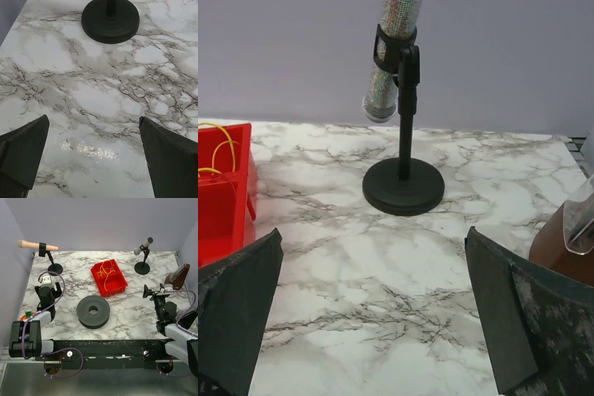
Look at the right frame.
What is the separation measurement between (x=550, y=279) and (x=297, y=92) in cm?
57.0

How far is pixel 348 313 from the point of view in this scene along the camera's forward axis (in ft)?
1.032

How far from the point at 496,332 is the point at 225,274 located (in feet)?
0.300

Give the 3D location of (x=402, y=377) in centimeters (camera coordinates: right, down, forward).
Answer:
(0.6, 15.2, 27.2)

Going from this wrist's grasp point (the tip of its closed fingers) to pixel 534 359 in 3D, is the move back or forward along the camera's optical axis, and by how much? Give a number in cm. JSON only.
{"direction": "back", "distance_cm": 6.4}

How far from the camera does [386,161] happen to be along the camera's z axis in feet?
1.585

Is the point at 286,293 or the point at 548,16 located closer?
the point at 286,293

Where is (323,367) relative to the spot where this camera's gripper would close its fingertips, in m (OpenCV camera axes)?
(-0.052, 0.126, 0.127)

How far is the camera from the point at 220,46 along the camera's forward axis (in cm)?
52.4

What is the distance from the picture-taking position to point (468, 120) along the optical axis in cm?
59.2

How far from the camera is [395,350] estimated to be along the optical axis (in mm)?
289

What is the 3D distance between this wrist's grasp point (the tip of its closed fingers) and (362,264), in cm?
21.9

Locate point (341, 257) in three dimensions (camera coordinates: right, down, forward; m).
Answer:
(-0.062, 0.068, 0.366)

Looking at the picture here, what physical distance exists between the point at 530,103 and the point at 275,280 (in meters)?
0.550

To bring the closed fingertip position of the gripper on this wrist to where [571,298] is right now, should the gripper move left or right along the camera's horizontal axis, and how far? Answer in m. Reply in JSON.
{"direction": "right", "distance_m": 0.051}

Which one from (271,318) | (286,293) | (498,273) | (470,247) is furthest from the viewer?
(286,293)

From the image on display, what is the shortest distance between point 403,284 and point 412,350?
0.071 meters

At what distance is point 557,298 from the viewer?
7.5 centimetres

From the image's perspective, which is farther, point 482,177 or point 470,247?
point 482,177

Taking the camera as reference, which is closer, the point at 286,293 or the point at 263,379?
the point at 263,379

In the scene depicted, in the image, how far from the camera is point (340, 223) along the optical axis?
1.330ft

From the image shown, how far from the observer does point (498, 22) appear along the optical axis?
48.6cm

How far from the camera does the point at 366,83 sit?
557mm

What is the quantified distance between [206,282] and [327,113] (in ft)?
1.780

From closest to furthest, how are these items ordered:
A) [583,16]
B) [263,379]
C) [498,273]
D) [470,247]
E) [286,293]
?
[498,273] < [470,247] < [263,379] < [286,293] < [583,16]

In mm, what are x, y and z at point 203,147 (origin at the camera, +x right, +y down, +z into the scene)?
(-265, -70, 434)

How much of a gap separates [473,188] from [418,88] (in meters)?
0.210
